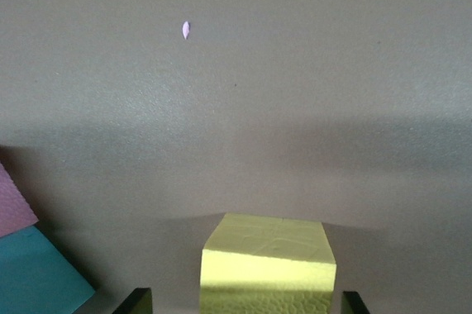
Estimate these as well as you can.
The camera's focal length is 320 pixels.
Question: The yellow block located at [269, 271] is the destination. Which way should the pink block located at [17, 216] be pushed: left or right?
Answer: right

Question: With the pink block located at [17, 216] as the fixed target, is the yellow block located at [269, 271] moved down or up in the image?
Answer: up

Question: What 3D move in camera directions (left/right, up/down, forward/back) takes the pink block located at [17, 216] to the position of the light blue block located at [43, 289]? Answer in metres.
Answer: 0.02 to the right, then 0.04 down, then 0.01 back

